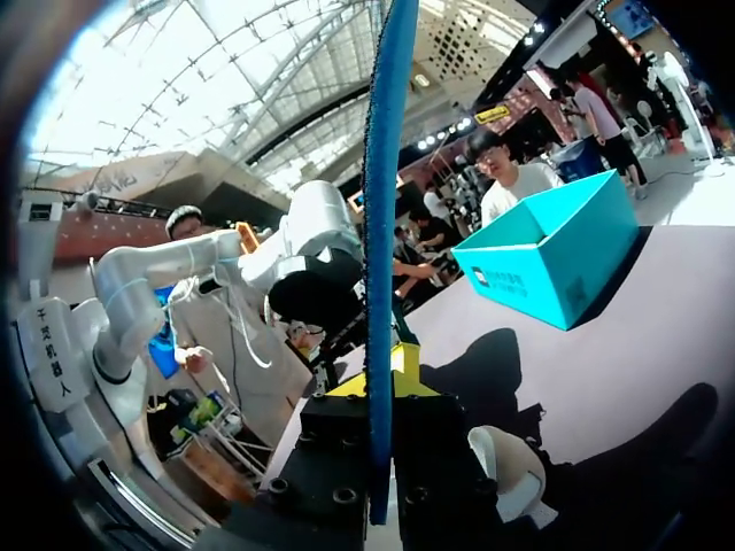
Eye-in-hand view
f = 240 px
1. Am I right that the point at column 438, row 176 is closer to the camera than the teal shoebox located at column 557, row 258, or not? Return a boolean.
False
2. Please report the distance between the lens and the black insole located at column 383, row 230. Report lengths in centimetres.
Roughly 5.6 cm.
3. distance from camera to the point at column 308, row 411? Report lengths in centimetres.
I'd estimate 6.8 cm.
4. In this picture, how far from the camera is the point at column 240, row 429? Report lengths in centimetres.
159.4 cm.
5. What's the depth of the point at column 324, row 343 in this frame? Report lengths in centimetres.
Its depth is about 26.1 cm.
6. Is it the point at column 312, row 144 or the point at column 285, row 123 that's closer to the camera?
The point at column 285, row 123.
7. Q: distance between the point at column 308, row 411 and the black insole located at column 383, row 230? Report lengths in centimetres.
The distance is about 6.1 cm.
